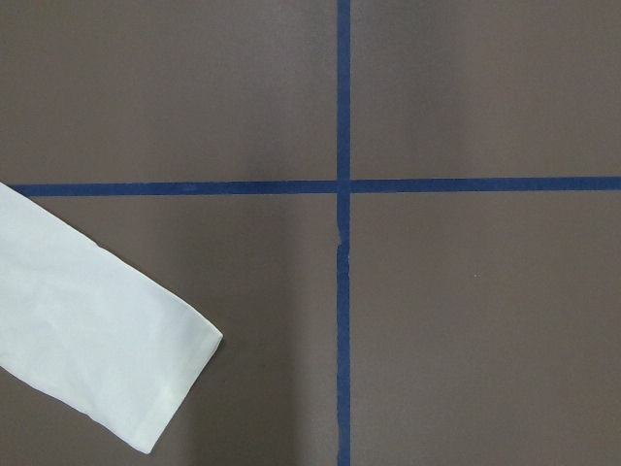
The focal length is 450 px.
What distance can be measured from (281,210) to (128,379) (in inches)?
7.14

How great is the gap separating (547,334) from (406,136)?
183mm

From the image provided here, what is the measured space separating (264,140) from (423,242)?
14.7 cm

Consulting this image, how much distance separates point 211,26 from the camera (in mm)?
357

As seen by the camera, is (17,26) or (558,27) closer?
(558,27)

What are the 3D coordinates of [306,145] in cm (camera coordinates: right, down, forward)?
(-0.4, -6.7, 35.0)

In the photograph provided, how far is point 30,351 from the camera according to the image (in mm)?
362

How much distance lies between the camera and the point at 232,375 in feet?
1.153

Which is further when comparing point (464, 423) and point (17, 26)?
point (17, 26)

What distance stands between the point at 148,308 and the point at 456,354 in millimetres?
242

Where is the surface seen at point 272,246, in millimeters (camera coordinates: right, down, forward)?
(-31, 11, 351)

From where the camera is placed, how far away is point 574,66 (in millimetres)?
337

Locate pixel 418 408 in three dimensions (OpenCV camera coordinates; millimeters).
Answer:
(81, 134, 341)

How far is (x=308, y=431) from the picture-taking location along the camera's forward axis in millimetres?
347

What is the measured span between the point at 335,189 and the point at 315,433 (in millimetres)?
189

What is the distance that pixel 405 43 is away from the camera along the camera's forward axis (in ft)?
1.135

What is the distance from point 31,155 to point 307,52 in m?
0.239

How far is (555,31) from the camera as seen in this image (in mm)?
338

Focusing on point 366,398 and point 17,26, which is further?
point 17,26

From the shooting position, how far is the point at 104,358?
1.175 feet

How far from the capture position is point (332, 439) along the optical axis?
345mm
